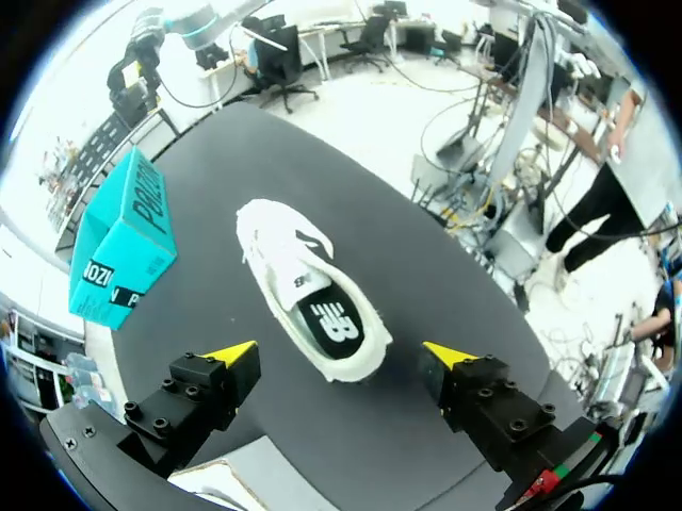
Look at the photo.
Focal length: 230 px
How do pixel <215, 319> and the dark insole seen at <325, 323> compare, which is closer to the camera? -> dark insole seen at <325, 323>
Depth estimate for pixel <285, 258>, please. (in m) Roughly is fine. -> 0.24
What's the distance to pixel <198, 148> from the camera position (m)? Roughly is fine. -> 0.53
So how far away from us is pixel <210, 167> in this picture (m)? Roughly is fine. -> 0.46
What's the distance from my viewpoint to pixel <278, 386> (m)? Roughly is fine. -> 0.25
Is pixel <420, 100> more than 0.72 meters from where the picture was taken? -> Yep.
Pixel <423, 336> is how far from the dark insole seen at <325, 323> (m)? Roughly is fine. -> 0.12
